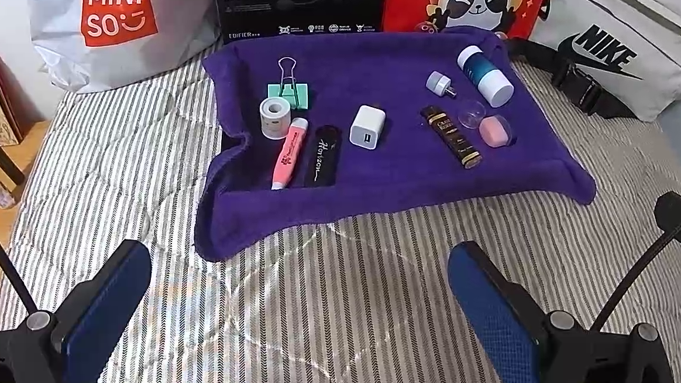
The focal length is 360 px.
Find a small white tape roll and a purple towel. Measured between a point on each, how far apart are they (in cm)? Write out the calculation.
Small white tape roll: at (274, 110), depth ~ 34.0 cm
Purple towel: at (349, 71), depth ~ 40.7 cm
Gap in the image plane ~ 9.7 cm
Depth gap = 40.7 - 34.0 = 6.7 cm
Straight-line distance = sqrt(gap in the image plane**2 + depth gap**2) = sqrt(9.7**2 + 6.7**2) = 11.8 cm
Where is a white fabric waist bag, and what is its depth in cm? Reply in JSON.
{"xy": [592, 31], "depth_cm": 35.4}
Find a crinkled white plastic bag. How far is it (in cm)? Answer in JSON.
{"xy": [121, 7], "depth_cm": 30.9}
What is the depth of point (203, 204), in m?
0.263
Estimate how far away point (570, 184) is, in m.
0.285
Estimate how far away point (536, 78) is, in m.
0.415
